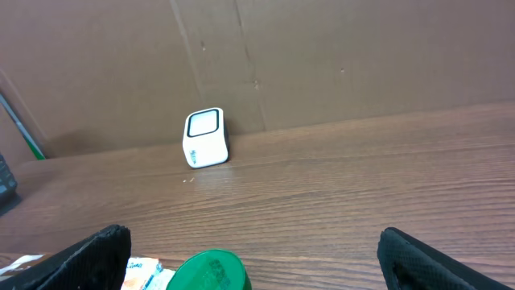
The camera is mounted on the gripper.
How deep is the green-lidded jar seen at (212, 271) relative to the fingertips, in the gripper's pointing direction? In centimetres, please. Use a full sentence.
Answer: The remaining forward travel before the fingers are even with the green-lidded jar seen at (212, 271) is 7.0 centimeters.
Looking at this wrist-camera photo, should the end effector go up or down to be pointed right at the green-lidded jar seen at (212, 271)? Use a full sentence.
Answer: Judging by the wrist camera, the tool tip reaches alignment with the green-lidded jar seen at (212, 271) by moving down.
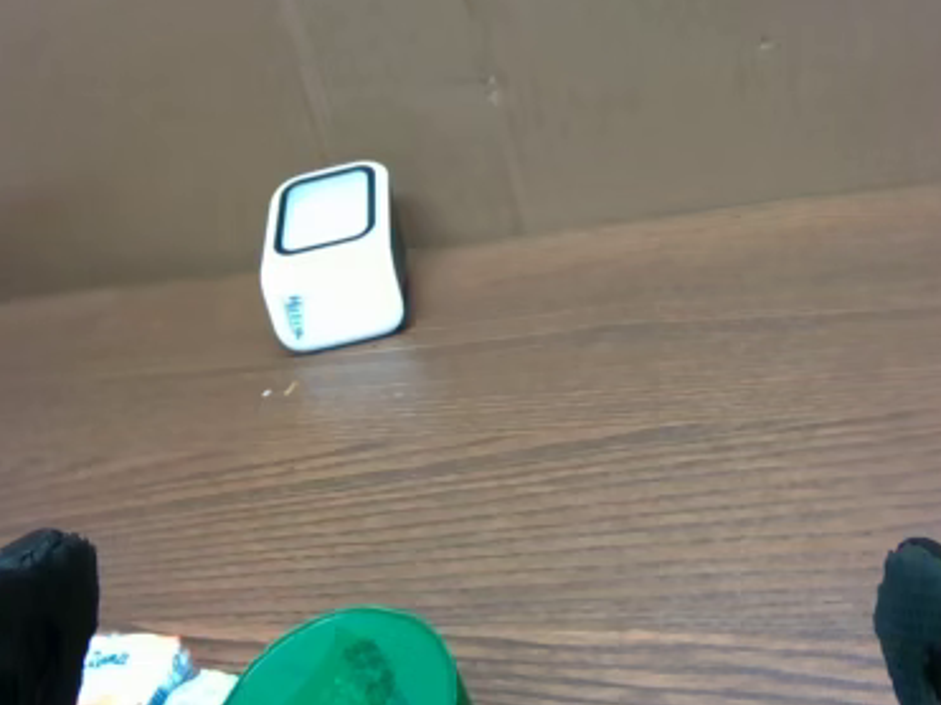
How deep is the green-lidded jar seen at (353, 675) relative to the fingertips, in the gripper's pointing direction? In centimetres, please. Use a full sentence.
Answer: The remaining forward travel before the fingers are even with the green-lidded jar seen at (353, 675) is 7.0 centimeters.
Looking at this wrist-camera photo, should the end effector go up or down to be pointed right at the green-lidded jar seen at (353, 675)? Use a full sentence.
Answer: Judging by the wrist camera, the tool tip reaches alignment with the green-lidded jar seen at (353, 675) by moving down.
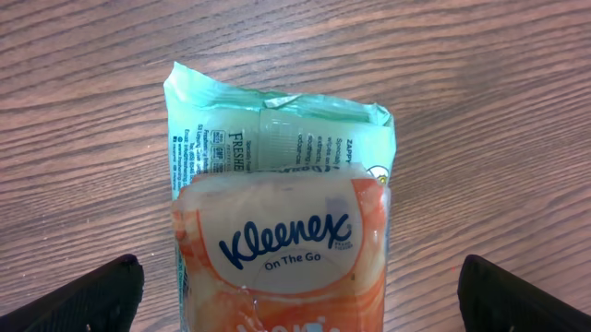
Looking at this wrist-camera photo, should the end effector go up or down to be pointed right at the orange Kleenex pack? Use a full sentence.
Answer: Judging by the wrist camera, the tool tip reaches alignment with the orange Kleenex pack by moving up.
